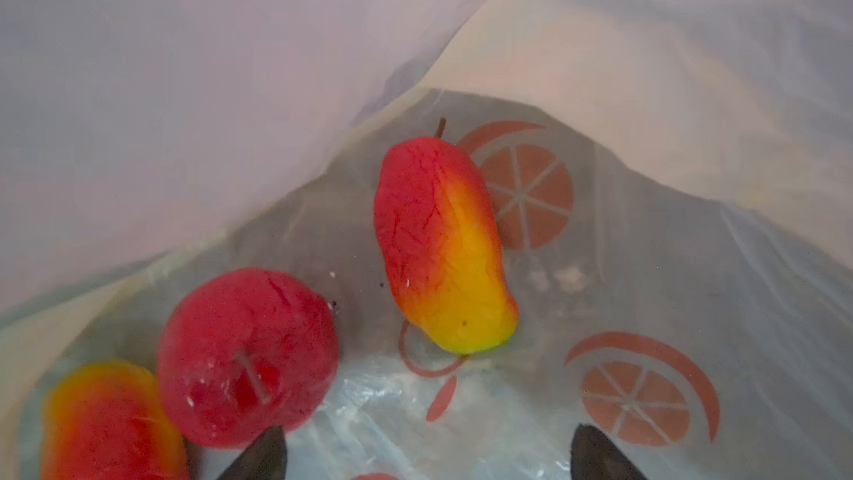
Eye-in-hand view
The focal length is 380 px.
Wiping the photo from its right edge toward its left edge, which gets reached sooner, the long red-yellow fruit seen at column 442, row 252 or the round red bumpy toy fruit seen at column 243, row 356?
The long red-yellow fruit

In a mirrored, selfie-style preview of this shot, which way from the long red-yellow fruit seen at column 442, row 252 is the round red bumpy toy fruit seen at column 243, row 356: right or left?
Right

